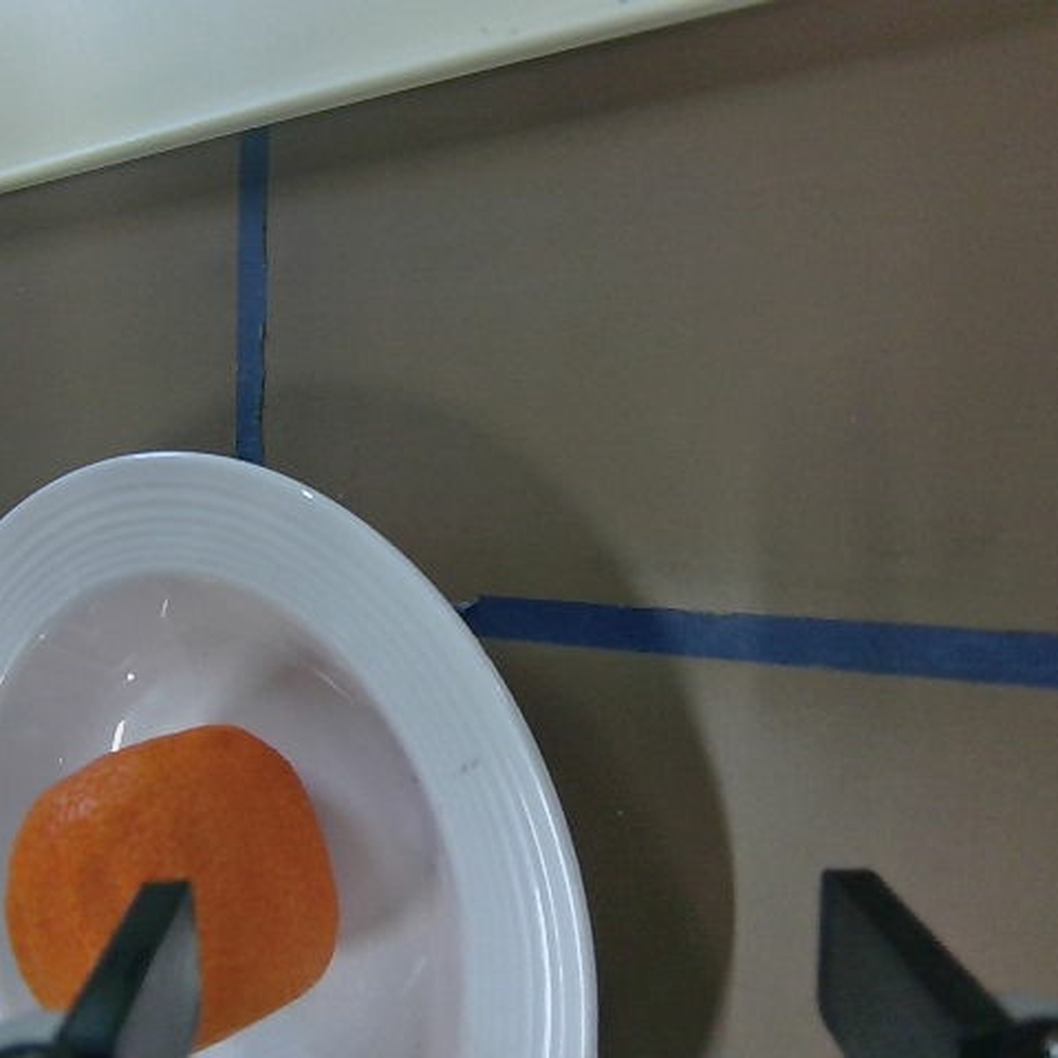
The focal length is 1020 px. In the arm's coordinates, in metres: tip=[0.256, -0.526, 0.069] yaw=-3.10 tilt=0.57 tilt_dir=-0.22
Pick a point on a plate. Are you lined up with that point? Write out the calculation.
Plate: at (164, 594)
Going straight down, the gripper lands at: (651, 814)
Error right in the picture ≈ -0.117 m
Error up in the picture ≈ 0.049 m
Picture right, in the arm's axes = (cos(yaw), sin(yaw)) = (cos(-3.10), sin(-3.10)) = (-0.999, -0.042)
Picture up, in the arm's axes = (-sin(yaw), cos(yaw)) = (0.042, -0.999)
Move = error right × picture right + error up × picture up = -0.117 × (-0.999, -0.042) + 0.049 × (0.042, -0.999) = (0.119, -0.044) m
Target = tip + move = (0.256, -0.526) + (0.119, -0.044) = (0.375, -0.570) m
Length of the move = √(0.119² + (-0.044)²) = 0.127 m
Lined up (within 0.02 m)? 0.127 ≥ 0.02, so no
